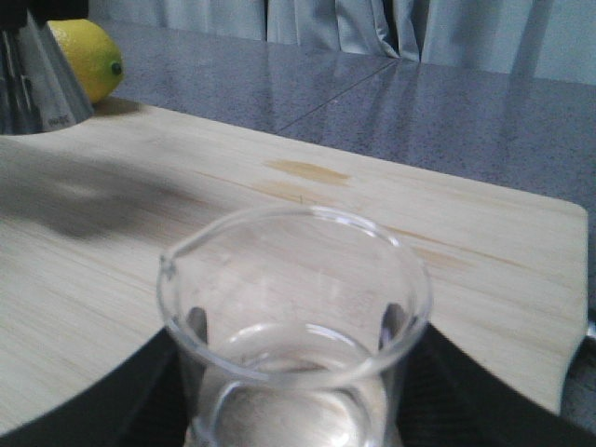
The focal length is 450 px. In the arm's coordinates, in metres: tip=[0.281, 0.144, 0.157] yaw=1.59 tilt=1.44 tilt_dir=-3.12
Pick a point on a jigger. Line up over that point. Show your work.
Jigger: at (33, 84)
Spot straight below the gripper: (303, 337)
Offset right in the picture ≈ -0.096 m
Offset up in the picture ≈ 0.086 m
Picture right, in the arm's axes = (cos(yaw), sin(yaw)) = (cos(1.59), sin(1.59)) = (-0.019, 1.000)
Picture up, in the arm's axes = (-sin(yaw), cos(yaw)) = (-1.000, -0.019)
Move = offset right · picture right + offset up · picture up = -0.096 · (-0.019, 1.000) + 0.086 · (-1.000, -0.019) = (-0.084, -0.098) m
Goal = tip + move = (0.281, 0.144) + (-0.084, -0.098) = (0.197, 0.046) m
Length of the move = √((-0.084)² + (-0.098)²) = 0.129 m
Lined up to begin with (within 0.02 m)? 0.129 ≥ 0.02, so no
